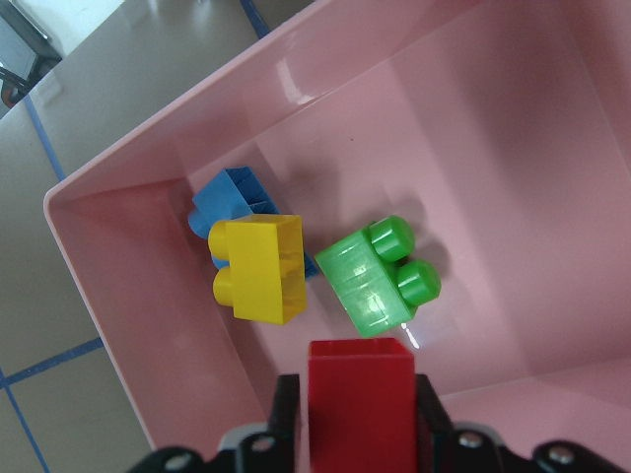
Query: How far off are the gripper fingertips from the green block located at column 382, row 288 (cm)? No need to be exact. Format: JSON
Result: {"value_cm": 13}
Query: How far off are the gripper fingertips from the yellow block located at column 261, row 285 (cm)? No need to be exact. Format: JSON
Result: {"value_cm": 14}
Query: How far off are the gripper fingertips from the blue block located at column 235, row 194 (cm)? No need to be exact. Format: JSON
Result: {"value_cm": 19}
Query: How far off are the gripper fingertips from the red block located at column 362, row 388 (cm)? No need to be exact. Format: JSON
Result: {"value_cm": 2}
